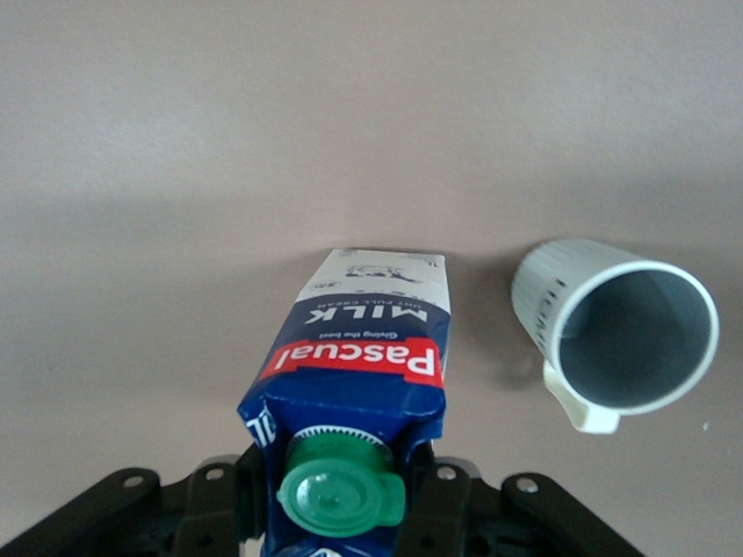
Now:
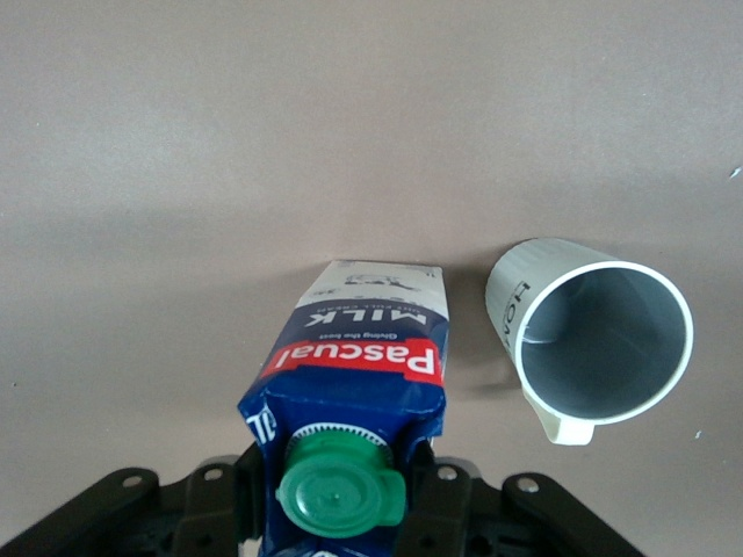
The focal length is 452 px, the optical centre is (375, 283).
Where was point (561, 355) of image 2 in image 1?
[589, 349]
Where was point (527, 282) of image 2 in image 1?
[562, 280]
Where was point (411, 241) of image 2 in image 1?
[443, 238]
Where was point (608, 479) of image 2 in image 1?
[623, 469]
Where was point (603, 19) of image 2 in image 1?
[635, 29]
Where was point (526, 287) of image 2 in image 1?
[562, 284]
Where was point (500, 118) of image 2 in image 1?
[533, 122]
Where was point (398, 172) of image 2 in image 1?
[433, 171]
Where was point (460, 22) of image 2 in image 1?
[497, 29]
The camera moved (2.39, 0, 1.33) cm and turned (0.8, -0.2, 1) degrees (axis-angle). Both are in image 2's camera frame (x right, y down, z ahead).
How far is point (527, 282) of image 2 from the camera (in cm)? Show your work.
In image 1: (562, 280)
Lens distortion: small
Corrected for the turn = (562, 280) rotated by (-0.8, 0.2, -1) degrees = (564, 283)
Parallax in x = 564 − 527 = 37 px
Pixels from centre = 564 − 375 = 189 px
Depth = (focal length × move right − pixels from centre × move ahead) / parallax = (452 × 2.39 − 189 × 1.33) / 37 = (1080.28 − 251.37) / 37 = 828.91 / 37 = 22.4 cm
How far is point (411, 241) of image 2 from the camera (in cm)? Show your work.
In image 1: (443, 238)
Lens distortion: small
Corrected for the turn = (443, 238) rotated by (-0.8, 0.2, -1) degrees = (444, 243)
Parallax in x = 444 − 411 = 33 px
Pixels from centre = 444 − 375 = 69 px
Depth = (focal length × move right − pixels from centre × move ahead) / parallax = (452 × 2.39 − 69 × 1.33) / 33 = (1080.28 − 91.77) / 33 = 988.51 / 33 = 30.0 cm
